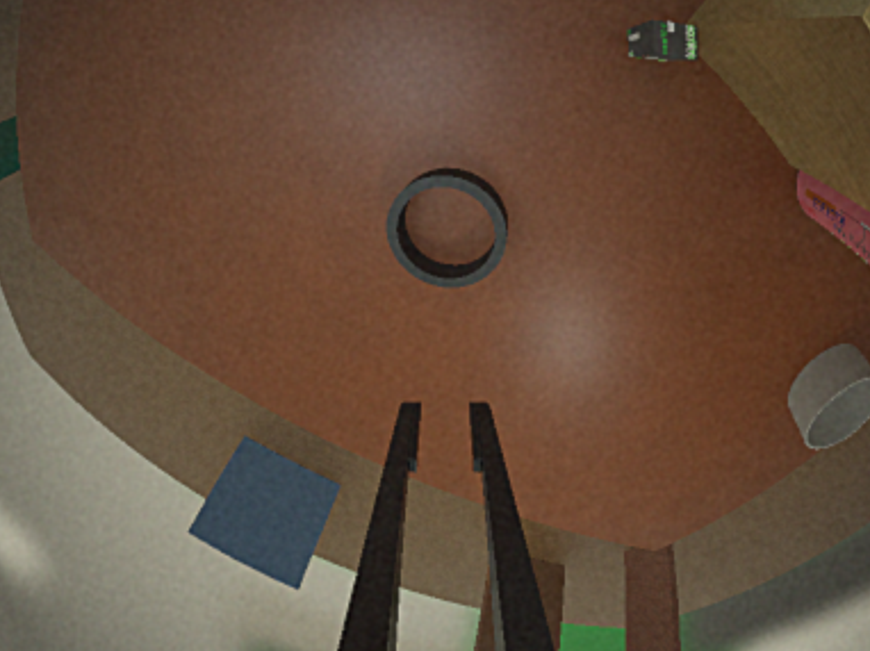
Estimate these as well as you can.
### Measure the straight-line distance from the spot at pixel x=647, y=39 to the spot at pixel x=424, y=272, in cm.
23

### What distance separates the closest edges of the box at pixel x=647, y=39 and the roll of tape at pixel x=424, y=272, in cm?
14

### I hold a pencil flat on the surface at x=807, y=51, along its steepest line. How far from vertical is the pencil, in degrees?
0

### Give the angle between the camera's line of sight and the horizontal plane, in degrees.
51

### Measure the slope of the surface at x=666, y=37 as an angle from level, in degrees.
2

